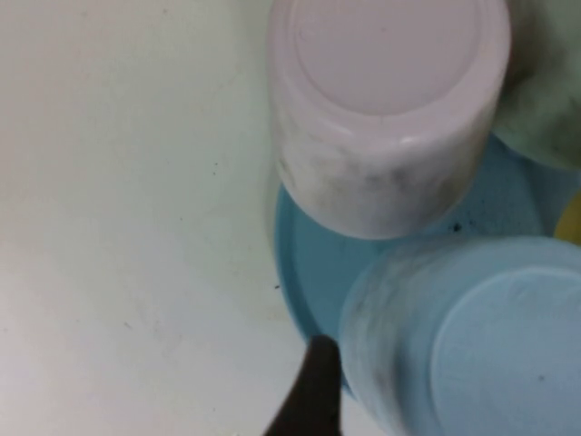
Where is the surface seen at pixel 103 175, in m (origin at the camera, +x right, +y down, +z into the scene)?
(-0.101, -0.029, 0.300)

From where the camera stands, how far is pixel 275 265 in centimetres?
27.8

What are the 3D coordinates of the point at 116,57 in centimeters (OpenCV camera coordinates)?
(-9.6, -9.7, 31.1)

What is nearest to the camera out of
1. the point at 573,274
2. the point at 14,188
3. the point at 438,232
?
the point at 573,274

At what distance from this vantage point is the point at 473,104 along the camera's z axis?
140mm

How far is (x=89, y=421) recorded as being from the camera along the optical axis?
279mm

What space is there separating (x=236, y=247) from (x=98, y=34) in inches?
5.84

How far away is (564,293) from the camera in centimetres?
11.7

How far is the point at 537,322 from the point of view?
0.12 meters

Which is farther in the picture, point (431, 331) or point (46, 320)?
point (46, 320)

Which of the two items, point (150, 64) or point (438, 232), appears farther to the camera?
point (150, 64)

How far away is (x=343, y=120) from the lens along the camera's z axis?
14.2 cm

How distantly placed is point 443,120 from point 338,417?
84 millimetres

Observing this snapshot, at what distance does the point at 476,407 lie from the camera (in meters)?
0.12

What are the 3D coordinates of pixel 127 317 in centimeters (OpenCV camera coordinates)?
(-8.3, 4.5, 28.5)

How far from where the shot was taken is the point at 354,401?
26.4 centimetres

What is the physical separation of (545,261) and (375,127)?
51 mm

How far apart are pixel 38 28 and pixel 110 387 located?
0.681ft

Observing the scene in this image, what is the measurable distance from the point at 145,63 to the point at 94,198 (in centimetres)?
8.0

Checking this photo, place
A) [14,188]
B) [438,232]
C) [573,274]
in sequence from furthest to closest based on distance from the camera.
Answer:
[14,188] → [438,232] → [573,274]

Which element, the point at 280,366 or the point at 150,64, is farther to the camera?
the point at 150,64

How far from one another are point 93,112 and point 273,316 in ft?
0.50

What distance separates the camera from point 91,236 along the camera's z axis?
0.29 m
